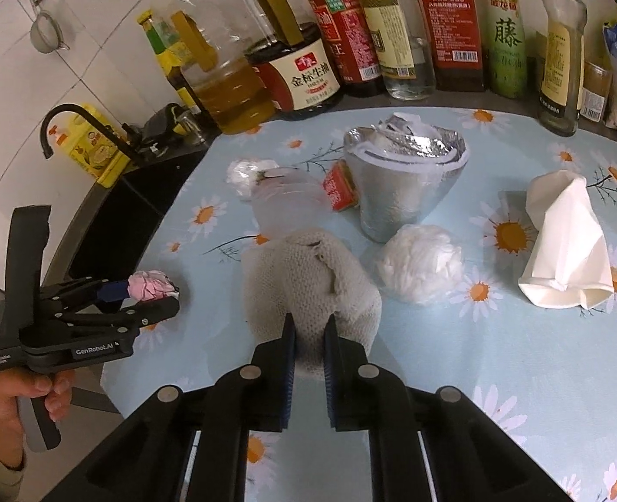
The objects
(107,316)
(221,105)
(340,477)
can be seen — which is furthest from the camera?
(221,105)

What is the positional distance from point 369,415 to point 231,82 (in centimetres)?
39.2

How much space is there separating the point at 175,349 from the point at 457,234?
259 mm

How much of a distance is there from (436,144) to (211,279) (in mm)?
216

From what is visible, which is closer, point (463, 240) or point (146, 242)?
point (463, 240)

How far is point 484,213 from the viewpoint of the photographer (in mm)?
171

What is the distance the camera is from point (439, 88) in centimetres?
26.0

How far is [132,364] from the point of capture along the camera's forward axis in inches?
8.95

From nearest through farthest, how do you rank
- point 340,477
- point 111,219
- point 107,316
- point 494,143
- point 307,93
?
point 340,477, point 107,316, point 494,143, point 307,93, point 111,219

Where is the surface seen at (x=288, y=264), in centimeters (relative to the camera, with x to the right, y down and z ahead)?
(-0.9, 0.6, 12.5)

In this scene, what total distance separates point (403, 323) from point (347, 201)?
105 millimetres

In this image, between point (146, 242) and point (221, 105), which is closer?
point (221, 105)

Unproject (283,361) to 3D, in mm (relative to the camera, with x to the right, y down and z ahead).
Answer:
(-8, 37, 83)

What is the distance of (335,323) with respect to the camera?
0.114 metres

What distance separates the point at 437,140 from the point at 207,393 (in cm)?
15.1

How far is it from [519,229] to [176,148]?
0.560m

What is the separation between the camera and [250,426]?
0.203 feet

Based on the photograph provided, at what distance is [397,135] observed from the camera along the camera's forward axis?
0.420 ft

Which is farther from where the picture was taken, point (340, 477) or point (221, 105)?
point (221, 105)

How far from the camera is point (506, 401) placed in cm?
10.6

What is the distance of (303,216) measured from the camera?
19.9cm

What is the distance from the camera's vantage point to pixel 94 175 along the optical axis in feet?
1.722

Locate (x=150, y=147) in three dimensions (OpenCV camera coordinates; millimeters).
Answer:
(-380, -251, 528)
